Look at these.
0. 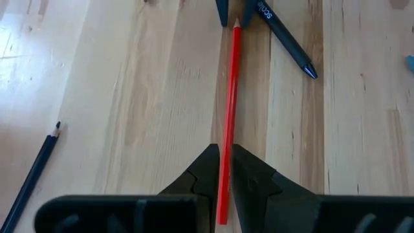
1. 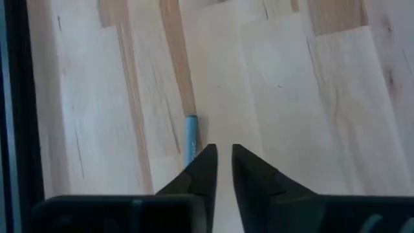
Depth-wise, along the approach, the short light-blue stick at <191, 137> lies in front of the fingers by 4.7cm.
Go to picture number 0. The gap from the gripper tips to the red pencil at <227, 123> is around 6.1cm.
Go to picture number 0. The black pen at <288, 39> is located 12.5cm from the end effector's fingertips.
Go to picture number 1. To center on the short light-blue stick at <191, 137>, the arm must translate left.
